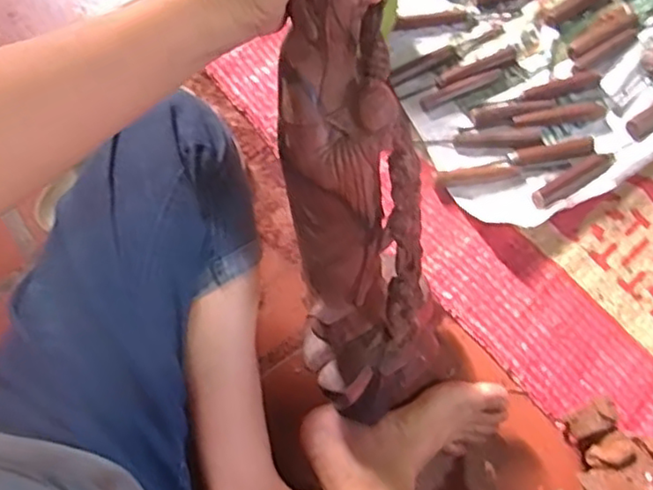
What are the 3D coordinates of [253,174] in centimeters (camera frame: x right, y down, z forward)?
(-8.6, -8.3, 76.6)

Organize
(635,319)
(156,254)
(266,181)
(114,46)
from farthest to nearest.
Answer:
(266,181), (635,319), (156,254), (114,46)

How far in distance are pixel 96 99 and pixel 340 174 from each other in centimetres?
14.6

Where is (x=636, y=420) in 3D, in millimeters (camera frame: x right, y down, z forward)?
(316, 179, 633)

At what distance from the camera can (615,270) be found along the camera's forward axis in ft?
2.269

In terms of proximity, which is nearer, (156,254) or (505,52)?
(156,254)

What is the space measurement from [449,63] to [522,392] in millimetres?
412

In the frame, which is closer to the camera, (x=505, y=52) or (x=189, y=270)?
(x=189, y=270)

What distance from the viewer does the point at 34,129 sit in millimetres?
335

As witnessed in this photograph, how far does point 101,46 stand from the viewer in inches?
13.21

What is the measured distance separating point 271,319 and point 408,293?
9.86 inches

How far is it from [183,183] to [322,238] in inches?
4.97

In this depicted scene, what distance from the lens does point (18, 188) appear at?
0.346 m

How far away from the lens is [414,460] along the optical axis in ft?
1.838

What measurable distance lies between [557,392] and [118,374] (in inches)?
16.86

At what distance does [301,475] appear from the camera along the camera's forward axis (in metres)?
0.634

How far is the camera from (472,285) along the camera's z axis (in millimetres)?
699

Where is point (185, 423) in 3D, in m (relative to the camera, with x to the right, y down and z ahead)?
(-0.111, 0.141, 0.513)

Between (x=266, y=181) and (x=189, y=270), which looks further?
(x=266, y=181)

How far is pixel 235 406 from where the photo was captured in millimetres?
518

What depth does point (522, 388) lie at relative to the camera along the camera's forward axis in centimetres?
65.1

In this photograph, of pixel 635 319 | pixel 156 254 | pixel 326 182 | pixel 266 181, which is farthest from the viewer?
pixel 266 181

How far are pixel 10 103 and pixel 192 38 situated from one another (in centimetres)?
9.6
